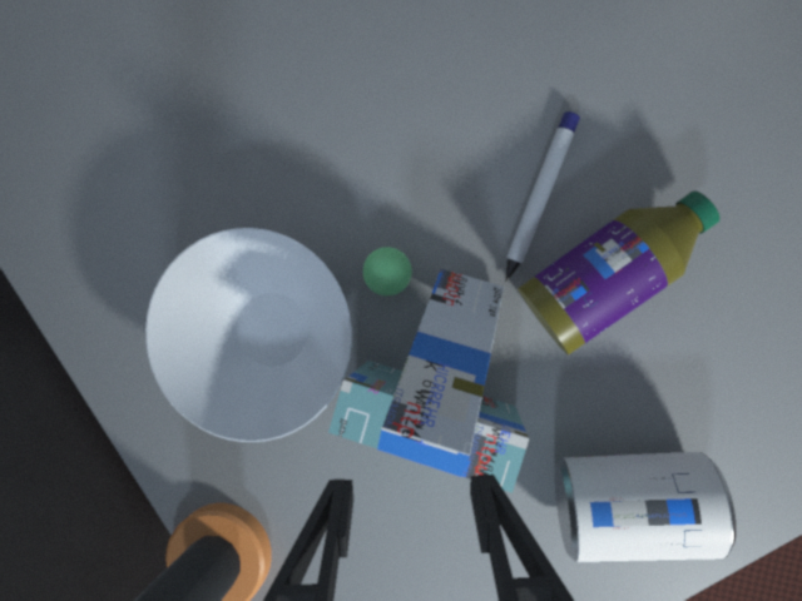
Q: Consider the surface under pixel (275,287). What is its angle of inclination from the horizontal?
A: 42°
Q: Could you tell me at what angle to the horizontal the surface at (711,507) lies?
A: 18°
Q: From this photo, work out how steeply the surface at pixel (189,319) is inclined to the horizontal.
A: 47°
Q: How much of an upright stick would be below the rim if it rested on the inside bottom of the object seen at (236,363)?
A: 5.6 centimeters
